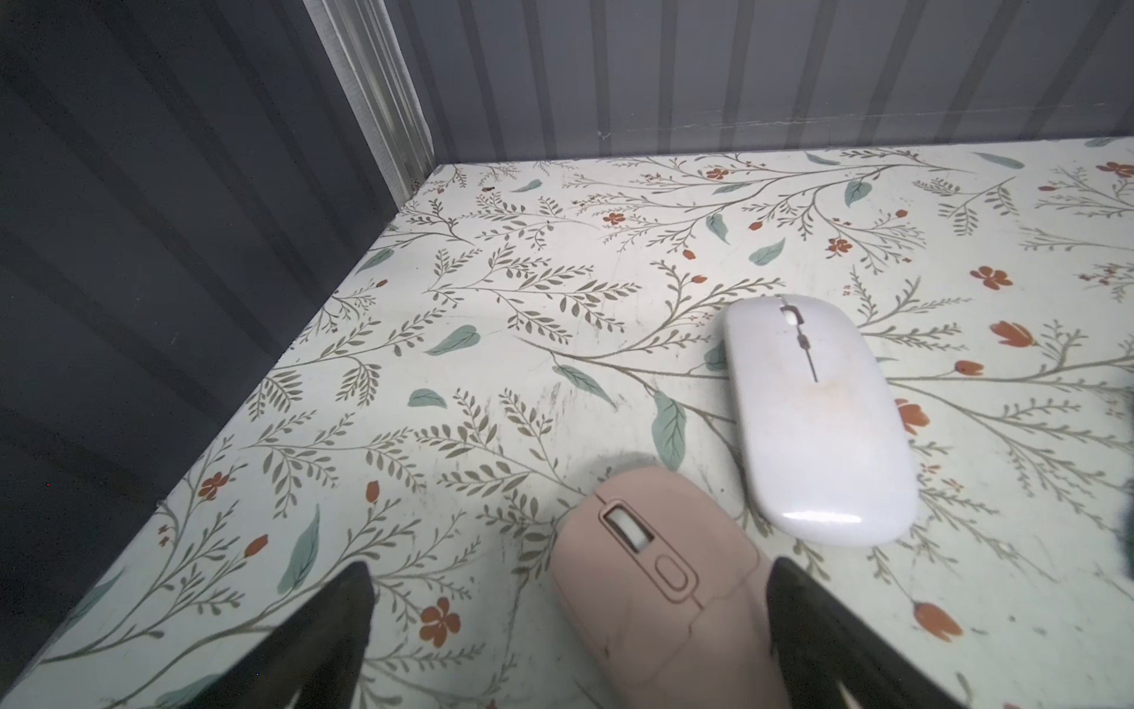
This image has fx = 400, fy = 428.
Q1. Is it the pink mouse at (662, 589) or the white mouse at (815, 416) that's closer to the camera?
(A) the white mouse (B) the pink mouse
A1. B

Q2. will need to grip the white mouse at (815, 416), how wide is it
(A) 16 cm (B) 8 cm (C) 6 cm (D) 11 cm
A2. C

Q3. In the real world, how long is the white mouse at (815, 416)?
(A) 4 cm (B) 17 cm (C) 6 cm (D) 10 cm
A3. D

